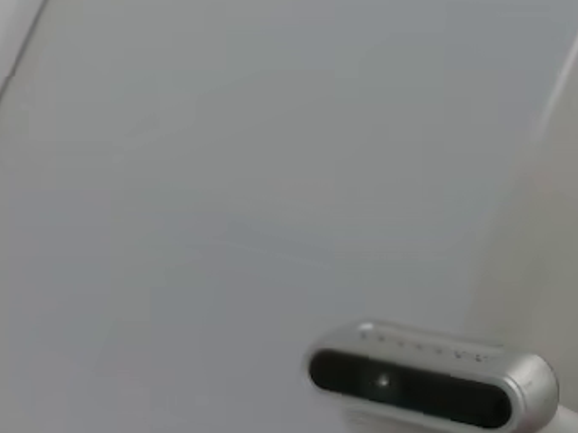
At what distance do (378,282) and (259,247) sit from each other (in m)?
0.091

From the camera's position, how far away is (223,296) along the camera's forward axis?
76.0cm

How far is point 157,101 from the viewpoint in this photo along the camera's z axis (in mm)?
785

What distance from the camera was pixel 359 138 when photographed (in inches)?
30.11

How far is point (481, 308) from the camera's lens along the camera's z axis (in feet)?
2.451

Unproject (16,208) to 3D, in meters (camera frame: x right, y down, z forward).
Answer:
(-0.203, -0.006, 0.786)

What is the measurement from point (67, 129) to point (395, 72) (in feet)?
0.816

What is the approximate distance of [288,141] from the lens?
0.770 meters

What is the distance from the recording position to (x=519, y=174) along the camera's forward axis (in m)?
0.752

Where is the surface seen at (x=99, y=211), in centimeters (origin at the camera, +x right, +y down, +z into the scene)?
(-14.1, -0.3, 77.8)

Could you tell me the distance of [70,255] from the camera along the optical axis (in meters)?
0.777

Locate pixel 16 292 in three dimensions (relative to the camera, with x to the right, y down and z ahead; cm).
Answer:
(-20.2, 5.7, 77.7)

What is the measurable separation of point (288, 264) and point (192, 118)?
131 millimetres

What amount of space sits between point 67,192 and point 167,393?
0.168 meters

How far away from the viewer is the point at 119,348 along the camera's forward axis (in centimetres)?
76.3

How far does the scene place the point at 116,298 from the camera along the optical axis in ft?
2.521

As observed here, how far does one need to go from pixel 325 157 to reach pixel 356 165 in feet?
0.077

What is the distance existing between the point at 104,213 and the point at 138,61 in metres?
0.117
